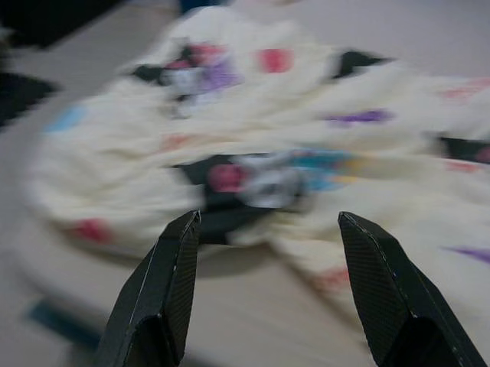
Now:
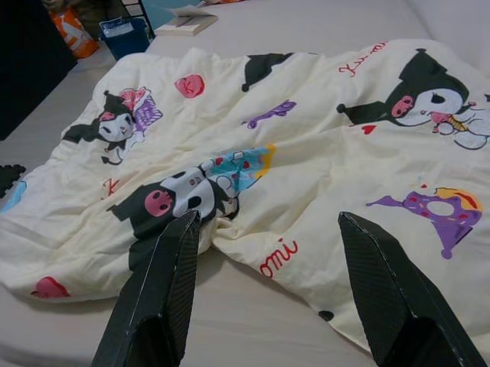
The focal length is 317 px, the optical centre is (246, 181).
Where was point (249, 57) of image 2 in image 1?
[347, 50]
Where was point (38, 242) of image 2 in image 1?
[89, 176]
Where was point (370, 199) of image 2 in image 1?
[464, 248]
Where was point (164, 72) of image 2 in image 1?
[250, 36]
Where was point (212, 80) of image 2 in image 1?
[300, 61]
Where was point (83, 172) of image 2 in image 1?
[148, 116]
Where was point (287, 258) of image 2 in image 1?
hidden
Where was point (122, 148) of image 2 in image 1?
[193, 104]
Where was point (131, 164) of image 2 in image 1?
[199, 124]
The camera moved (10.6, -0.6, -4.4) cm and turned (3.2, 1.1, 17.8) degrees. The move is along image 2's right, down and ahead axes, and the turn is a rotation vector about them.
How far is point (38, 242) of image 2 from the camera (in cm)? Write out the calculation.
Same point in image 1: (89, 176)
Lens distortion: small
Without the rotation = (89, 176) rotated by (-3.2, -1.1, -17.8) degrees = (89, 243)
Shift in x = 89 - 38 = 51 px
Pixels from centre = 89 - 246 = -157 px
Depth = (focal length × move right - pixels from centre × move ahead) / shift = (317 × 10.6 - (-157) × (-4.4)) / 51 = (3360.2 - 690.8) / 51 = 2669.4 / 51 = 52.3 cm
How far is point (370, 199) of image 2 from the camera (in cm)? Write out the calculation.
Same point in image 1: (464, 248)
Lens distortion: small
Without the rotation = (464, 248) rotated by (-3.2, -1.1, -17.8) degrees = (469, 196)
Shift in x = 469 - 370 = 99 px
Pixels from centre = 469 - 246 = 223 px
Depth = (focal length × move right - pixels from centre × move ahead) / shift = (317 × 10.6 - 223 × (-4.4)) / 99 = (3360.2 - (-981.2)) / 99 = 4341.4 / 99 = 43.9 cm
